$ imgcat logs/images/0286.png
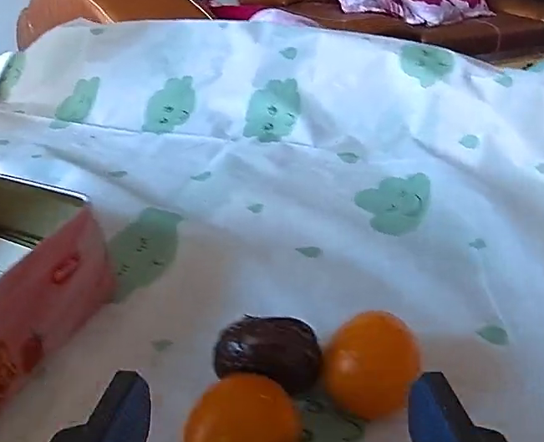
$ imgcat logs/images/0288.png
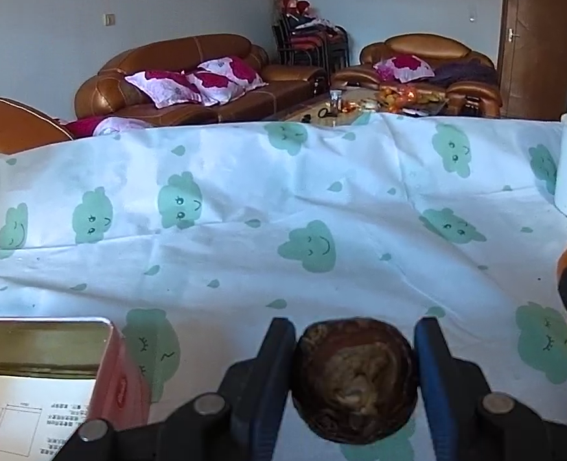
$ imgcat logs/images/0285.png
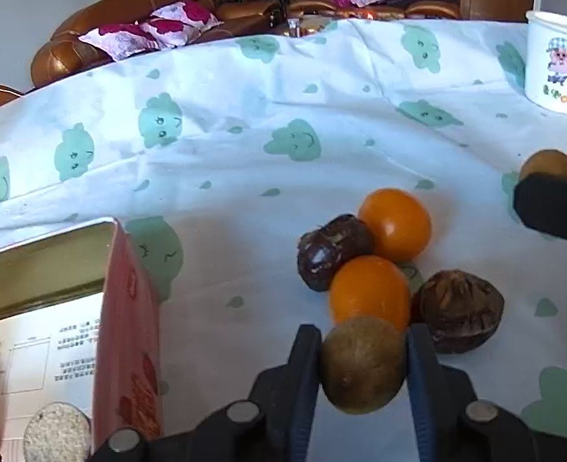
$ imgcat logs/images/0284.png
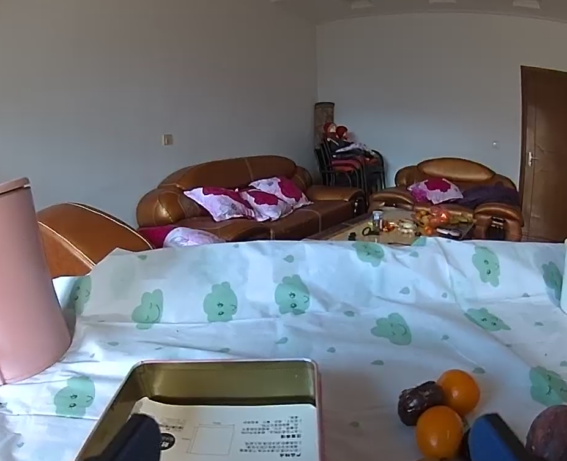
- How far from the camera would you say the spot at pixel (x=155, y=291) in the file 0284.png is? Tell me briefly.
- About 46.9 centimetres.
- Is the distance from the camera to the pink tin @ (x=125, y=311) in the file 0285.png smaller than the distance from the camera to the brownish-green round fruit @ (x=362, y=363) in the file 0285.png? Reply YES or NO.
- NO
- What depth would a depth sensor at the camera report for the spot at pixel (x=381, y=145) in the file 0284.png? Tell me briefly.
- Around 449.3 centimetres.
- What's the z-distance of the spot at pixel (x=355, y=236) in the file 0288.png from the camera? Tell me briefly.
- 31.1 centimetres from the camera.
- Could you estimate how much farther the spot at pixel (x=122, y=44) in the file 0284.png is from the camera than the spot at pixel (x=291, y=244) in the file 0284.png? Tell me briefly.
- Roughly 193.8 centimetres farther from the camera.
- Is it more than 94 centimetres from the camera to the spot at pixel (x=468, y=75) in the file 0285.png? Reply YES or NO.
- NO
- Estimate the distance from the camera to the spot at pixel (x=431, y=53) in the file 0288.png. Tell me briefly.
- Somewhere near 337.6 centimetres.
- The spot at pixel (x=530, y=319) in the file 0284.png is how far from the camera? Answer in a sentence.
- The spot at pixel (x=530, y=319) in the file 0284.png sits about 38.8 centimetres away.
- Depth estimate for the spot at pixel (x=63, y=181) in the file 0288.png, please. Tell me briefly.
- About 36.4 centimetres from the camera.
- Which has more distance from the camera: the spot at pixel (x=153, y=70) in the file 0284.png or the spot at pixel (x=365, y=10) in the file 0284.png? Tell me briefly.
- It's the spot at pixel (x=365, y=10) in the file 0284.png.
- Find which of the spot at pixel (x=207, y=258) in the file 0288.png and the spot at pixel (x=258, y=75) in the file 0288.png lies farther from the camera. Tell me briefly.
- the spot at pixel (x=258, y=75) in the file 0288.png
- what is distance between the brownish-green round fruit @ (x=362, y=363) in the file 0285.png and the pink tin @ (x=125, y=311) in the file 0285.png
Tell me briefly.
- Roughly 9.8 centimetres in a straight line.
